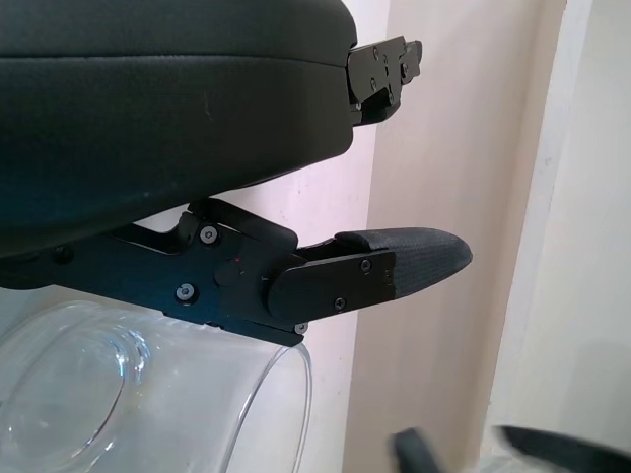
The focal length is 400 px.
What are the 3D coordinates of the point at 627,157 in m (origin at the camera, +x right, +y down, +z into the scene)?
(0.346, -0.087, 0.435)

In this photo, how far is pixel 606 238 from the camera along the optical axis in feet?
1.495

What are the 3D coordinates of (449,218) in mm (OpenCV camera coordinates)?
(156, -21, 461)

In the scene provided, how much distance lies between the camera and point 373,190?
474 mm

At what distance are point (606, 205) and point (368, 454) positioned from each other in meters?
0.422

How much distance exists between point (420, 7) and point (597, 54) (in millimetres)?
196

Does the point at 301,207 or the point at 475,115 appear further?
the point at 475,115

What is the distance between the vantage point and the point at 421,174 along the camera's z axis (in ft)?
1.508

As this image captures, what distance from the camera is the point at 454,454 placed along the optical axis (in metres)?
0.500

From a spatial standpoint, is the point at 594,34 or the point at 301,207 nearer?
the point at 301,207

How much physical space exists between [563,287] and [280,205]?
390 millimetres

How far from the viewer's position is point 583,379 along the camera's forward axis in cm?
49.3

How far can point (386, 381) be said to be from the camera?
19.82 inches

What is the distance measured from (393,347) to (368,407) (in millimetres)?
89

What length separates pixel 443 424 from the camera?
1.630 ft

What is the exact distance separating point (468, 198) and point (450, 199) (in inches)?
0.75

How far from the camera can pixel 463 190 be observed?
1.486ft

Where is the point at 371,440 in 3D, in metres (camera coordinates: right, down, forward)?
(0.074, 0.266, 0.520)

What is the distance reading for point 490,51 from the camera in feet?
1.395

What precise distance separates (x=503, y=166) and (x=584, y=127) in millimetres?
99
